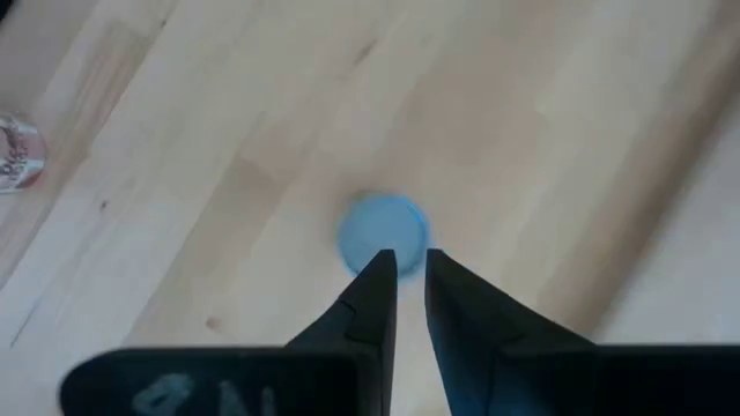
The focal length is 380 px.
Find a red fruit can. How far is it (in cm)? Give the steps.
Pixel: (21, 140)
Endpoints: (23, 120), (23, 188)
Span in the image = 188 − 120 = 68 px
Actual span ≈ 4.8 cm
Depth = focal length × actual span ÷ span in the image = 380 × 4.8 ÷ 68 = 26.8 cm
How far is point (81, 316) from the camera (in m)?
0.28
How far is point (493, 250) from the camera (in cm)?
31.5
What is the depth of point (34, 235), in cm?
27.7
